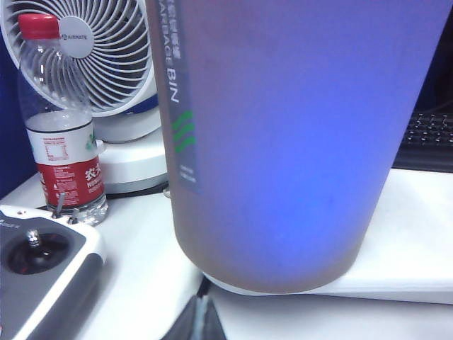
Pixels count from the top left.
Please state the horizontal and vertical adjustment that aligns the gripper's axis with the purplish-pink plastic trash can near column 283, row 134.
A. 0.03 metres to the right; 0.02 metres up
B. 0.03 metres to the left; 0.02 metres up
A
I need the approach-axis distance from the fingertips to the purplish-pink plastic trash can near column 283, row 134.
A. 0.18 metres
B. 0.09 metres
B
